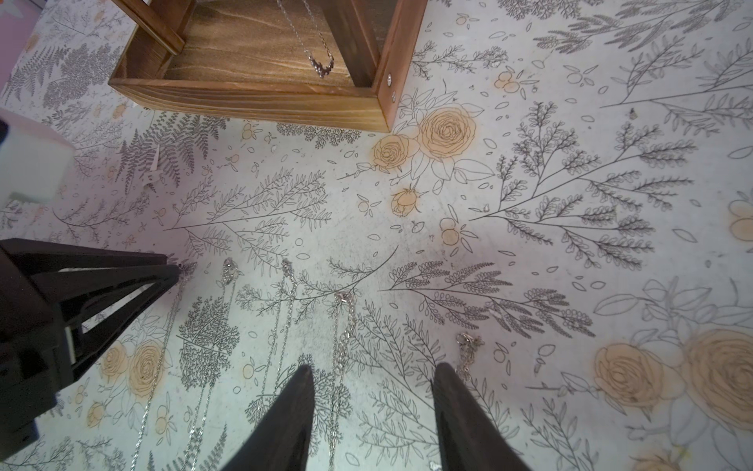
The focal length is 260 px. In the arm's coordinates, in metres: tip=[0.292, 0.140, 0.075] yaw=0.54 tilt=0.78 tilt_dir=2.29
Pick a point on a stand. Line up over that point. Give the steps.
Stand: pixel (264, 99)
Going straight down, the gripper lands at: (391, 359)
Error right in the image ≈ -0.090 m
Error up in the image ≈ 0.166 m
Image right, in the arm's axes = (cos(yaw), sin(yaw)) = (cos(0.54), sin(0.54)) = (0.858, 0.514)
Image up, in the arm's axes = (-sin(yaw), cos(yaw)) = (-0.514, 0.858)
Move = error right · image right + error up · image up = -0.090 · (0.858, 0.514) + 0.166 · (-0.514, 0.858) = (-0.163, 0.096) m
Target = tip + move = (0.292, 0.140) + (-0.163, 0.096) = (0.129, 0.236) m
Distance to move = √((-0.163)² + 0.096²) = 0.189 m
Lined up before moving (within 0.02 m)? 0.189 ≥ 0.02, so no
